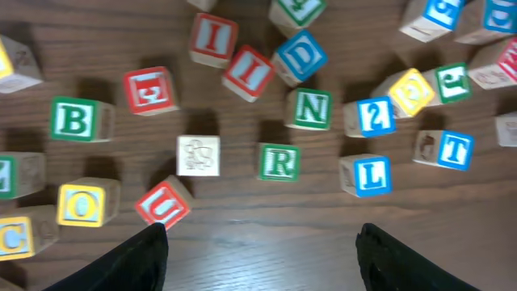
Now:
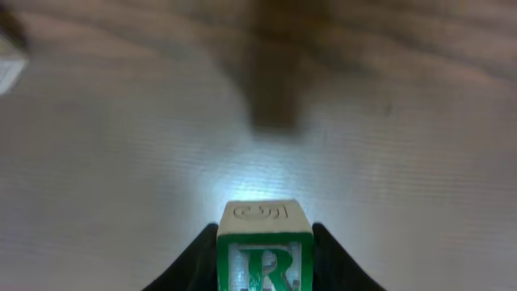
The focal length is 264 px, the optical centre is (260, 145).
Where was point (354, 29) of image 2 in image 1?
[235, 225]
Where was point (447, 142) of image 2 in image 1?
[311, 270]
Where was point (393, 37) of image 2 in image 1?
[259, 223]
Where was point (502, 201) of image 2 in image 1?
out of view
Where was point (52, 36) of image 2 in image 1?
[49, 272]
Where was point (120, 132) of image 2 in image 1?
out of view
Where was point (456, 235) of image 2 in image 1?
out of view
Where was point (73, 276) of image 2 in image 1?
out of view
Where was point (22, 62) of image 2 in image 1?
out of view
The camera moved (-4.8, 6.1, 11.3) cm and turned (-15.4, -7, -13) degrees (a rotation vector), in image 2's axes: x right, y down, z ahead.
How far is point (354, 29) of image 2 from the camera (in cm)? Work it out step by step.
Same point in image 1: (235, 225)
Lens distortion: small
With the camera's turn undone = (235, 225) rotated by (15.4, 7, 13) degrees = (259, 148)
Parallax in y = 148 − 29 = 119 px
Pixels from centre = 148 − 145 = 3 px
Depth = (focal length × move down − pixels from centre × move ahead) / parallax = (264 × 6.1 − 3 × 11.3) / 119 = (1610.4 − 33.9) / 119 = 1576.5 / 119 = 13.2 cm
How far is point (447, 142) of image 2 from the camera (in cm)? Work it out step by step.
Same point in image 1: (311, 270)
Lens distortion: small
With the camera's turn undone = (311, 270) rotated by (15.4, 7, 13) degrees = (319, 205)
Parallax in x = 319 − 447 = -128 px
Pixels from centre = 319 − 260 = 59 px
Depth = (focal length × move right − pixels from centre × move ahead) / parallax = (264 × (-4.8) − 59 × 11.3) / (-128) = (-1267.2 − 666.7) / (-128) = -1933.9 / (-128) = 15.1 cm
